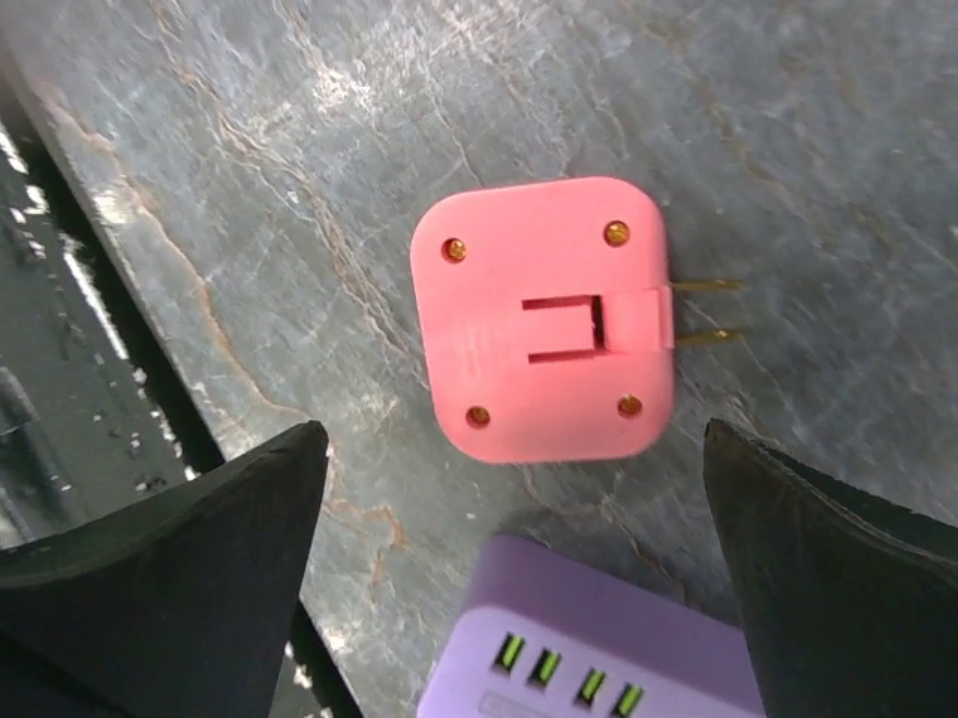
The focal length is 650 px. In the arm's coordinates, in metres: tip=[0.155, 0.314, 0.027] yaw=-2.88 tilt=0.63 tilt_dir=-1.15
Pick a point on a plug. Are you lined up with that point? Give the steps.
Plug: at (572, 646)
Going straight down, the gripper lands at: (516, 427)
Offset right in the image: about 0.014 m
Offset up in the image: about -0.051 m
Image right, in the arm's axes = (cos(yaw), sin(yaw)) = (cos(-2.88), sin(-2.88)) = (-0.966, -0.259)
Image up, in the arm's axes = (-sin(yaw), cos(yaw)) = (0.259, -0.966)
Move = offset right * image right + offset up * image up = 0.014 * (-0.966, -0.259) + (-0.051) * (0.259, -0.966) = (-0.027, 0.046) m
Target = tip + move = (0.155, 0.314) + (-0.027, 0.046) = (0.128, 0.360) m
Distance to move = sqrt((-0.027)^2 + 0.046^2) = 0.053 m
Lined up (within 0.02 m)? 0.053 >= 0.02, so no
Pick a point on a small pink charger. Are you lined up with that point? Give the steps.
Small pink charger: at (542, 287)
Going straight down, the gripper lands at: (516, 427)
Offset right in the image: about 0.006 m
Offset up in the image: about 0.034 m
Image right, in the arm's axes = (cos(yaw), sin(yaw)) = (cos(-2.88), sin(-2.88)) = (-0.966, -0.259)
Image up, in the arm's axes = (-sin(yaw), cos(yaw)) = (0.259, -0.966)
Move = offset right * image right + offset up * image up = 0.006 * (-0.966, -0.259) + 0.034 * (0.259, -0.966) = (0.003, -0.034) m
Target = tip + move = (0.155, 0.314) + (0.003, -0.034) = (0.158, 0.280) m
Distance to move = sqrt(0.003^2 + (-0.034)^2) = 0.034 m
Lined up (within 0.02 m)? 0.034 >= 0.02, so no
